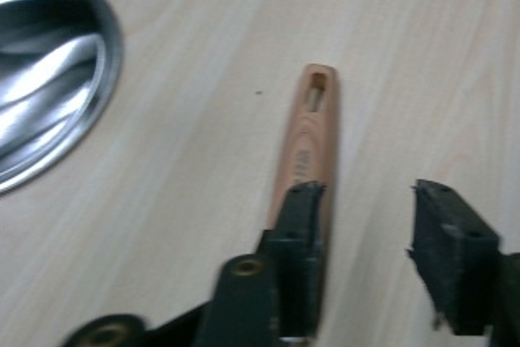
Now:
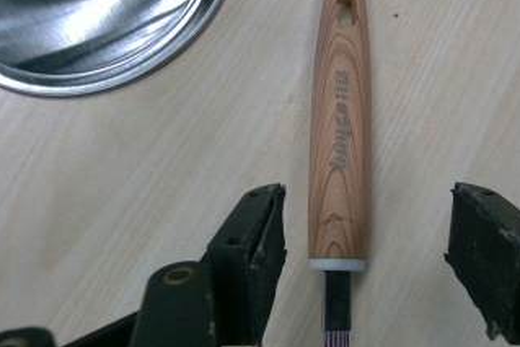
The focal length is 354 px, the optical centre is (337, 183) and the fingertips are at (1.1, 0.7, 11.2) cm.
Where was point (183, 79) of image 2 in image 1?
[71, 176]
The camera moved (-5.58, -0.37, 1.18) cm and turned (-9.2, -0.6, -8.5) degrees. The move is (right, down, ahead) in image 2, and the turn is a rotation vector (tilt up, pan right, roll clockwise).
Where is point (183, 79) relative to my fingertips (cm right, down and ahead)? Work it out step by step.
Match in image 1: (71, 176)
Lens distortion: small
With the camera's turn undone = (71, 176) rotated by (9.2, 0.6, 8.5) degrees = (78, 79)
Parallax in x = 78 − 183 = -105 px
Pixels from centre = 78 − 337 = -259 px
Depth = (focal length × move right − pixels from centre × move ahead) / parallax = (354 × (-5.58) − (-259) × 1.18) / (-105) = (-1975.32 − (-305.62)) / (-105) = -1669.7 / (-105) = 15.9 cm
Right of the camera = (x − centre x) × depth / focal length = (183 − 337) × 15.9 / 354 = -6.9 cm
Down from the camera = (y − centre y) × depth / focal length = (79 − 183) × 15.9 / 354 = -4.7 cm
Offset = (right, down, depth) − fingertips = (-6.9, -4.7, 15.9) − (1.1, 0.7, 11.2) = (-8.0, -5.4, 4.7) cm
Between the fingers? no
